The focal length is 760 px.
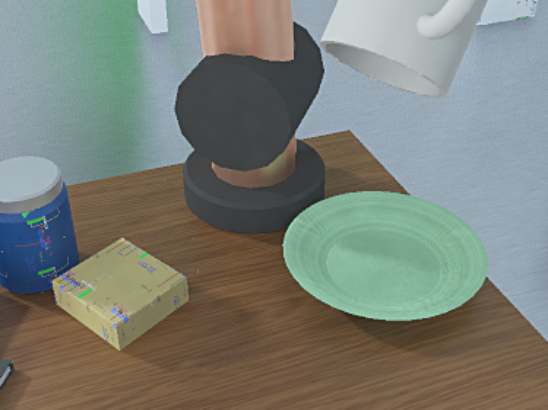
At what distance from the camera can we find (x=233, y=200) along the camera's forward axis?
692mm

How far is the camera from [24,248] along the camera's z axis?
60.7 cm

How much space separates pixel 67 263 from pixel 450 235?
13.17 inches

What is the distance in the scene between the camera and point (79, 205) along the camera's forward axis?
74.6 centimetres

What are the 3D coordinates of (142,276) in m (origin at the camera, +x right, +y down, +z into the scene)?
(-0.107, 0.058, 0.620)

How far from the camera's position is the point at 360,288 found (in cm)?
64.3

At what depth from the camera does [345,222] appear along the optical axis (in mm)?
708

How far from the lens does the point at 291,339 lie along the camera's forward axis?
1.971 feet

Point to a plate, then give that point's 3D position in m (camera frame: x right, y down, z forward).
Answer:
(385, 256), at (0.098, 0.045, 0.677)

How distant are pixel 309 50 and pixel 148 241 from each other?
9.04 inches

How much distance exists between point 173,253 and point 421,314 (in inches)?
8.98

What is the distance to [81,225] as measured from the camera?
72.0 cm

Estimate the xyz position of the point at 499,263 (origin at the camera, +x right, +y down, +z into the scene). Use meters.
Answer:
(0.523, 0.135, 1.782)

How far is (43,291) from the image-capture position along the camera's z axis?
636mm
